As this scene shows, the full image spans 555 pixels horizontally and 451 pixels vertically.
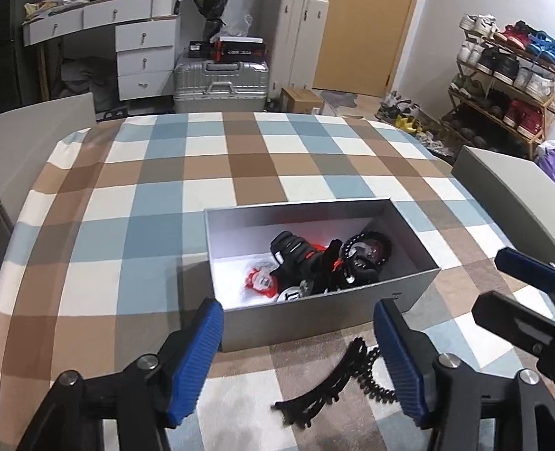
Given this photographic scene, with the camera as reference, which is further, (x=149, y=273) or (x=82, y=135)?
(x=82, y=135)

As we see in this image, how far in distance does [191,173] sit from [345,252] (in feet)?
0.747

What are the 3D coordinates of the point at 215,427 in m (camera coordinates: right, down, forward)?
(-0.045, 0.138, 0.164)

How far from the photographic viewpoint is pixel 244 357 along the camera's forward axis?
0.682 ft

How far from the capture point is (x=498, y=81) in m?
1.126

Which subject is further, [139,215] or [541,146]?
[541,146]

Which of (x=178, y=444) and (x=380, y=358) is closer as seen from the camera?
(x=178, y=444)

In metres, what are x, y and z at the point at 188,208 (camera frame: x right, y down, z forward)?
(-0.102, -0.019, 0.323)

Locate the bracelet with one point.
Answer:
(370, 383)

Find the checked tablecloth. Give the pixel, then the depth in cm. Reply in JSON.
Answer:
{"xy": [155, 202], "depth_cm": 32.5}

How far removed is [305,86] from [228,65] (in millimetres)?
545

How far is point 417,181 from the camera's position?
1.439 feet

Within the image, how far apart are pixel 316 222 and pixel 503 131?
1603 mm

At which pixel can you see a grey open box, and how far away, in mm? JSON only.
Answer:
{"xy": [322, 325], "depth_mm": 217}

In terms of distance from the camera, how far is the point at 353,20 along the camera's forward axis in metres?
1.753

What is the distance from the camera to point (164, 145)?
0.422 meters

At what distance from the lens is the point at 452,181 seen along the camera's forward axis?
0.463m

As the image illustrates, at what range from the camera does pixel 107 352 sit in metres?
0.189

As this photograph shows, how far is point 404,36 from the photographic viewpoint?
1873 mm

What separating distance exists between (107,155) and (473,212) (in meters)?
0.587
